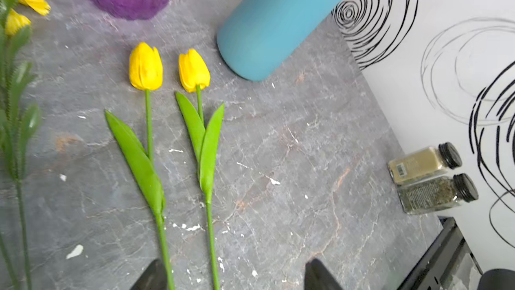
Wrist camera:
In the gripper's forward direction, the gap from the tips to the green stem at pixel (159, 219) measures 4.4 in.
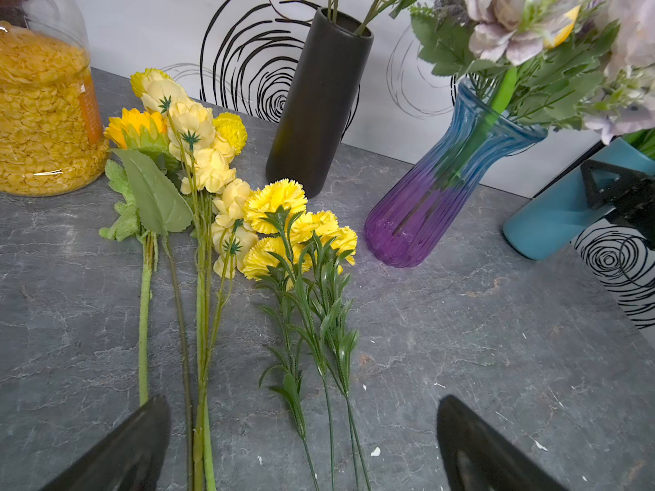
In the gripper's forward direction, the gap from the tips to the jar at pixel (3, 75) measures 7.6 in.
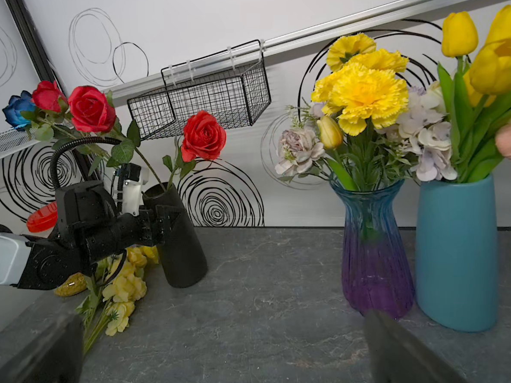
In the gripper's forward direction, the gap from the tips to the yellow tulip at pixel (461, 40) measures 10.9 in.
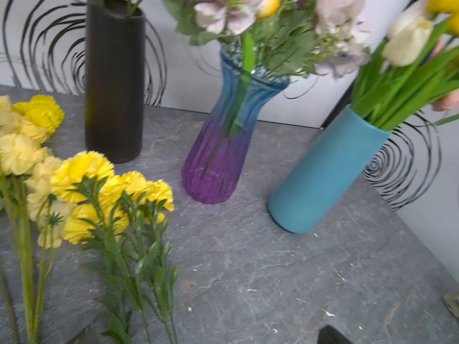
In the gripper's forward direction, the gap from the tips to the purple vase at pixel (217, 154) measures 11.7 in.
